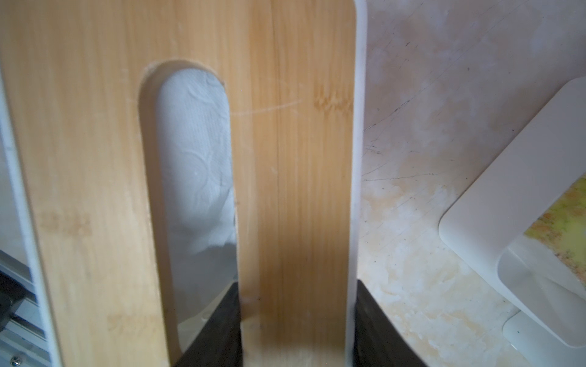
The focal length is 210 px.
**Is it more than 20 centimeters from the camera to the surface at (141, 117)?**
no

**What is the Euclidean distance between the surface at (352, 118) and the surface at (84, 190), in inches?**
4.2 inches

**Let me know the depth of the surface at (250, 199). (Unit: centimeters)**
7.6 centimeters

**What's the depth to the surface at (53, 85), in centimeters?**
7.6 centimeters

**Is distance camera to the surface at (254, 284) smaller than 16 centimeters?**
yes

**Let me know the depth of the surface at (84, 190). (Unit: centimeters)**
8.1 centimeters

